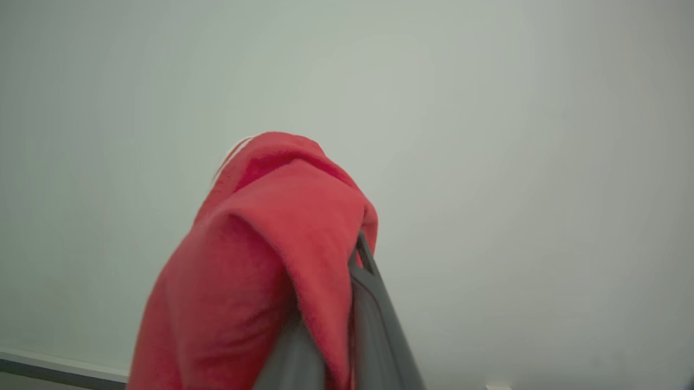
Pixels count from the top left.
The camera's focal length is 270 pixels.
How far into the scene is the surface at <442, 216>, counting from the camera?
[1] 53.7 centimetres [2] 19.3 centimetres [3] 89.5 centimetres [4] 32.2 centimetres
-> 1
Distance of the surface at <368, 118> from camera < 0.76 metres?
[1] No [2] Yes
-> 2
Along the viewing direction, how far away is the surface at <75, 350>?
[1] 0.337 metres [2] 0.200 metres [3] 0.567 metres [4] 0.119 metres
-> 3
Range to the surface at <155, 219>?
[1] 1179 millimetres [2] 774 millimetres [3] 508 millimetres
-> 3
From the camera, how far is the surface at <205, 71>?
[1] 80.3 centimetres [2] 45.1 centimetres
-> 2
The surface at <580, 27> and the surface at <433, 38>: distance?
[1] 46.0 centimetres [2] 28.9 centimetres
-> 2
